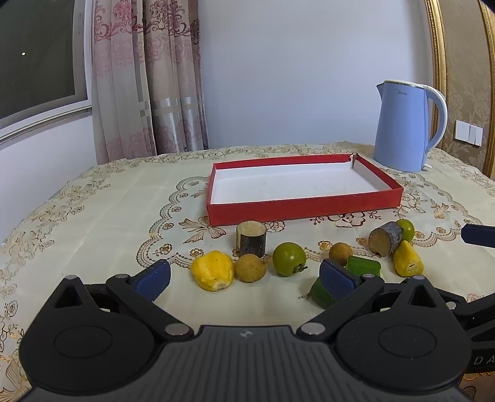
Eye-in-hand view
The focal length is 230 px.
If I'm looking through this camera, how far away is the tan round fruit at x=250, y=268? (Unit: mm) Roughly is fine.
223 mm
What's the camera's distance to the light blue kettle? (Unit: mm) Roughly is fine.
470 mm
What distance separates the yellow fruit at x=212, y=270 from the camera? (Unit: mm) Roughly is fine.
222 mm
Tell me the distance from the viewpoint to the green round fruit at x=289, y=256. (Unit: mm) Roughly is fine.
226 mm
